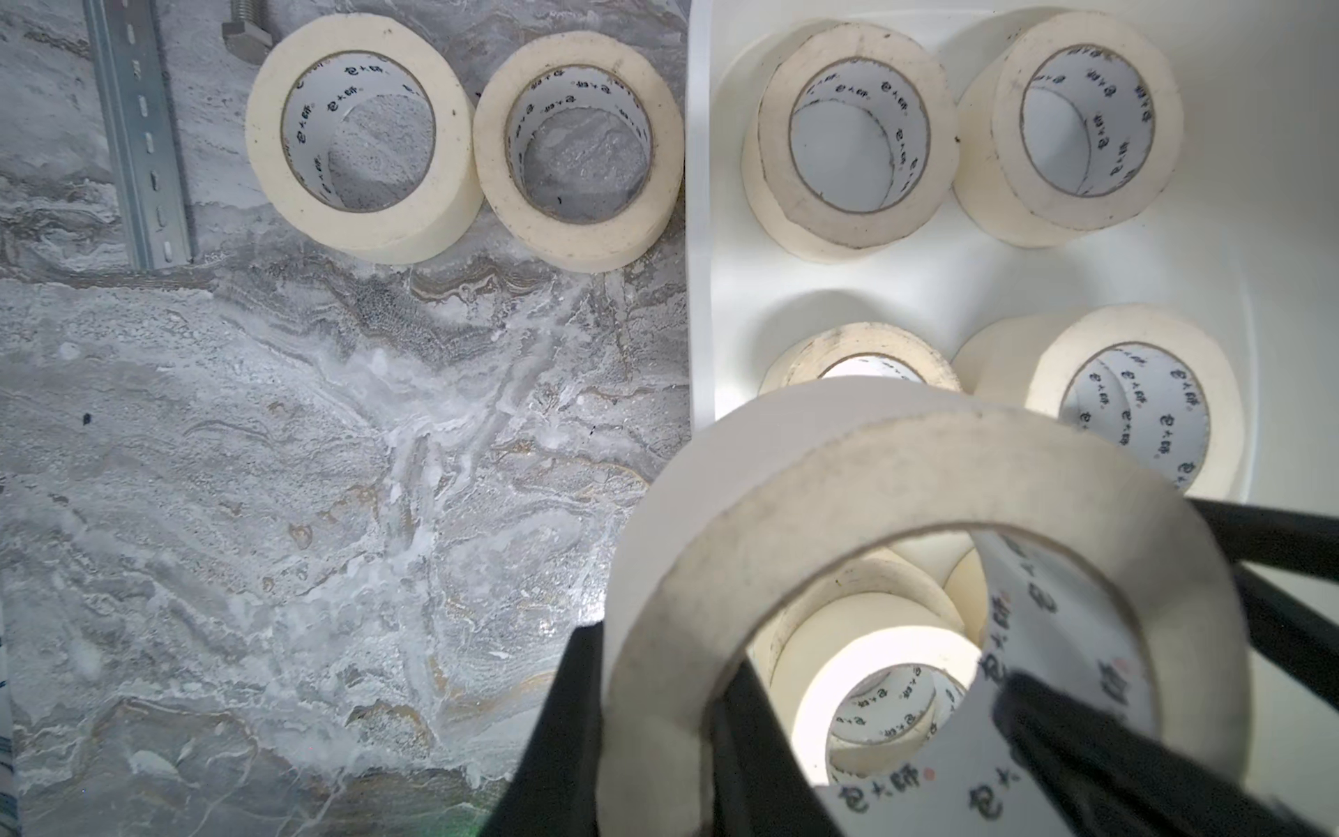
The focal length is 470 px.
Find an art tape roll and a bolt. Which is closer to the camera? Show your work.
Art tape roll: pixel (1071, 117), depth: about 30.1 cm
Bolt: pixel (248, 42), depth: about 26.1 cm
Depths: 26.1 < 30.1
Closer to the camera: bolt
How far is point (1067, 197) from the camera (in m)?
0.265
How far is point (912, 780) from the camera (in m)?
0.118
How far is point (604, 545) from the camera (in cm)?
29.1
